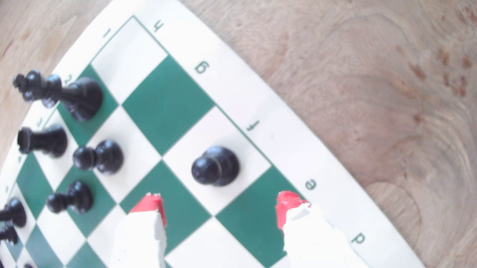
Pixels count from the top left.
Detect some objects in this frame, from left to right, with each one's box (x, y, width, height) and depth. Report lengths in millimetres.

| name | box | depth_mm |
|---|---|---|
| green and white chessboard | [0, 0, 424, 268] | 143 |
| black chess pawn | [13, 69, 90, 53] | 138 |
| black chess pawn | [17, 124, 51, 34] | 140 |
| black chess pawn | [46, 181, 47, 33] | 139 |
| black chess pawn | [73, 139, 51, 36] | 137 |
| black chess pawn | [192, 146, 47, 40] | 119 |

